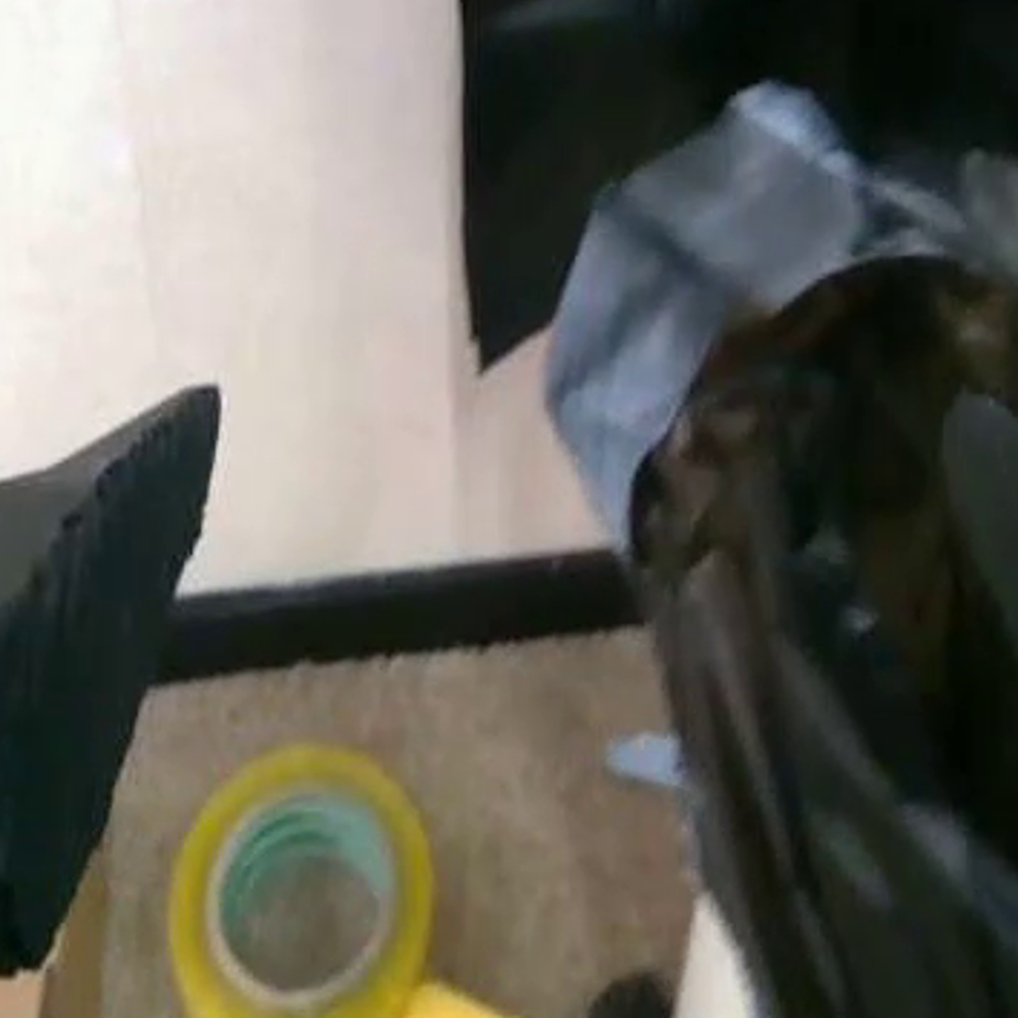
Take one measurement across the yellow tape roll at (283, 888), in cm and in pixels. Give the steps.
Physical span ≈ 12.0 cm
Endpoints: (174, 886), (433, 893)
Apparent span = √((433 - 174)² + (893 - 886)²) = 259 px
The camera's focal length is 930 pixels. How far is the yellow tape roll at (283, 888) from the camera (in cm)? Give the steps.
Distance = focal length × physical span / apparent span = 930 × 12.0 / 259 = 43.1 cm
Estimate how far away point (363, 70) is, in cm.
40.2
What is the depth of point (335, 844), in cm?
48.1
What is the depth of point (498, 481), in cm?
52.8
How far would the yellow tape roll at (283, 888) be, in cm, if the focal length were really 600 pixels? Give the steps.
Distance = focal length × physical span / apparent span = 600 × 12.0 / 259 = 27.8 cm
